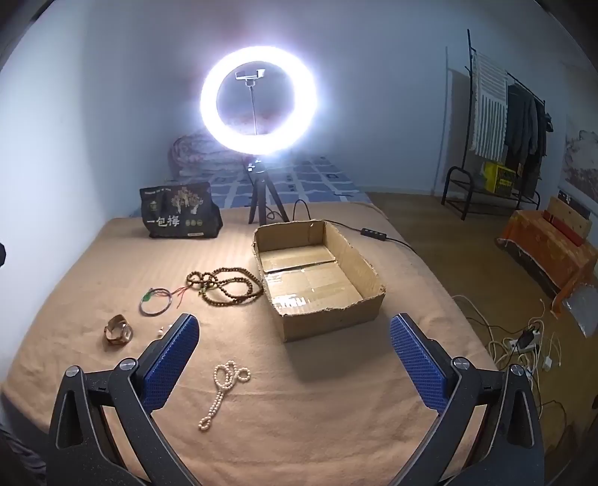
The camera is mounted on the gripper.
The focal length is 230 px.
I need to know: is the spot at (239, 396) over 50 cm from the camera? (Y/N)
N.
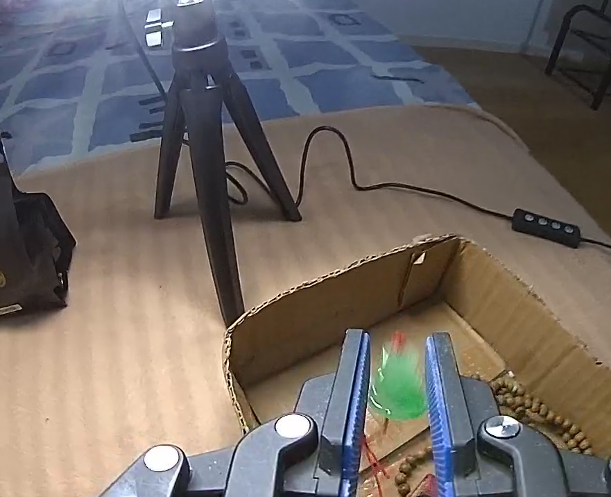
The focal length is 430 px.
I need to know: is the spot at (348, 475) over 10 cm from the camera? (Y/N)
N.
